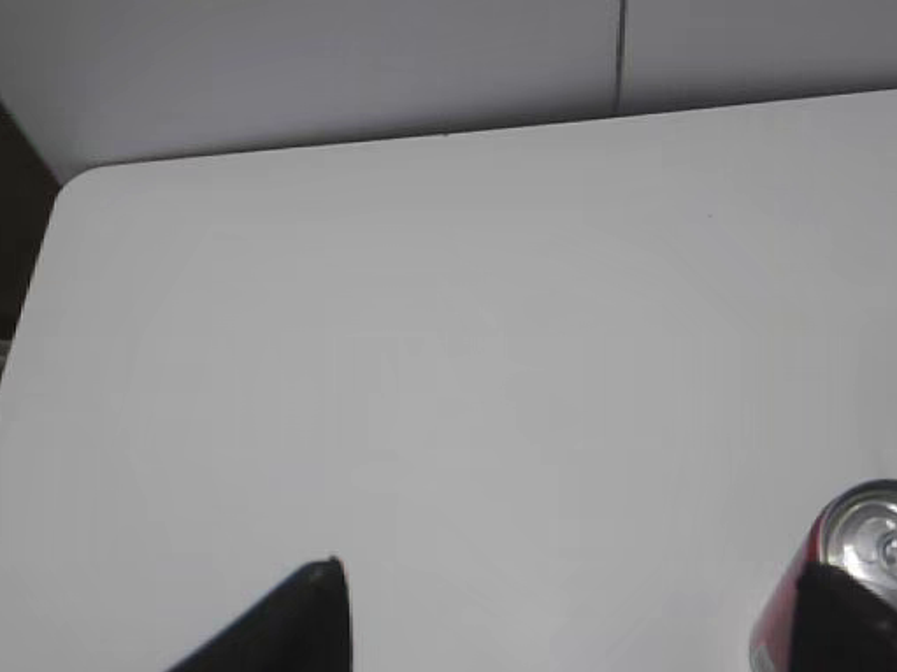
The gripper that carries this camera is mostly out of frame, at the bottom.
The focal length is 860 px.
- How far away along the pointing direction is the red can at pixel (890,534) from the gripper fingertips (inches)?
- 6.5 in.
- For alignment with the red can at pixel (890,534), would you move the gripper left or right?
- Right.
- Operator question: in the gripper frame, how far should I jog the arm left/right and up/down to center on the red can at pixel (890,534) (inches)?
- Right 4.5 in and down 3.1 in.
